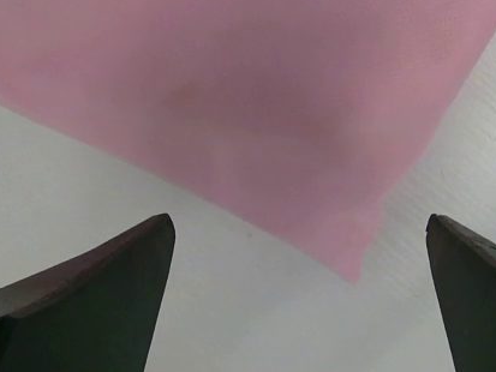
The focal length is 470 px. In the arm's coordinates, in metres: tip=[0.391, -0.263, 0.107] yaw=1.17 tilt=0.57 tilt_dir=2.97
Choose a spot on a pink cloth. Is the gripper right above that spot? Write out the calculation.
Pink cloth: pixel (264, 39)
Where the gripper would land: (320, 163)
Offset right in the image ≈ -0.025 m
Offset up in the image ≈ 0.054 m
Image right, in the arm's axes = (cos(yaw), sin(yaw)) = (cos(1.17), sin(1.17)) = (0.390, 0.921)
Image up, in the arm's axes = (-sin(yaw), cos(yaw)) = (-0.921, 0.390)
Move = offset right × image right + offset up × image up = -0.025 × (0.390, 0.921) + 0.054 × (-0.921, 0.390) = (-0.059, -0.002) m
Goal = tip + move = (0.391, -0.263) + (-0.059, -0.002) = (0.332, -0.265) m
Length of the move = √((-0.059)² + (-0.002)²) = 0.059 m
Lined up (within 0.02 m)? 0.059 ≥ 0.02, so no
